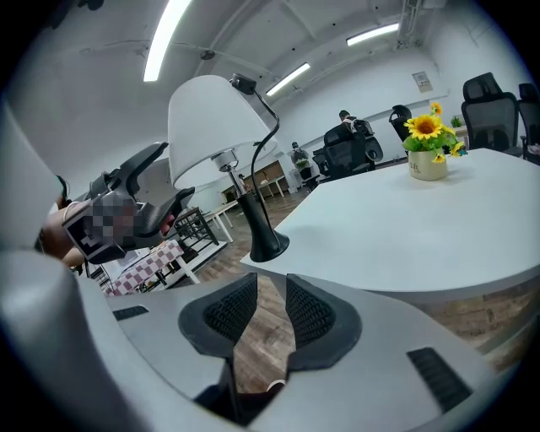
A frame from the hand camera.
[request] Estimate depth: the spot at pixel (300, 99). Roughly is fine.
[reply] 290 centimetres.
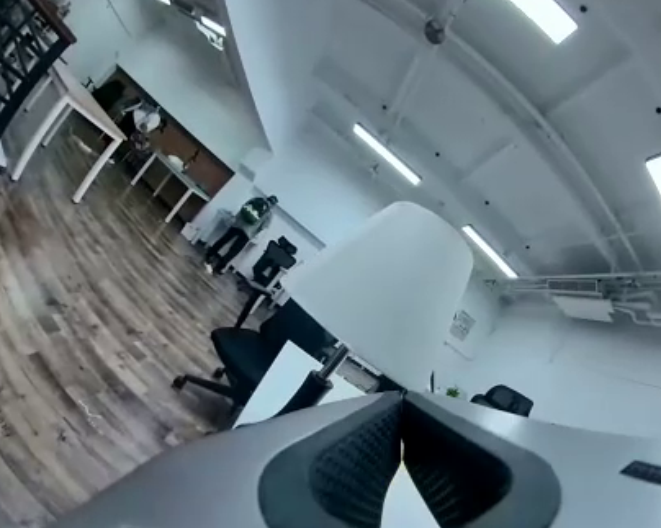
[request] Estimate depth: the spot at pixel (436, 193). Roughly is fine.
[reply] 345 centimetres.
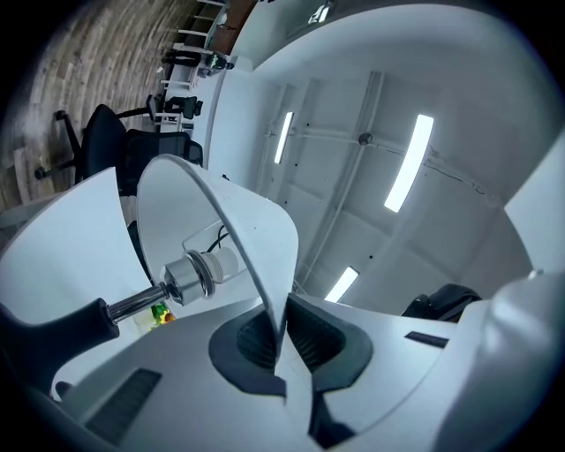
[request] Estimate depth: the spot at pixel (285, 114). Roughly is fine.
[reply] 282 centimetres.
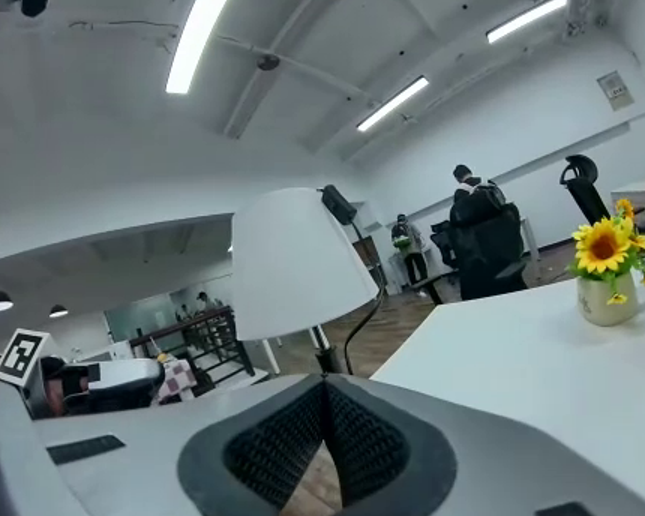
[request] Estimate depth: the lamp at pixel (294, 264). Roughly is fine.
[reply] 25 centimetres.
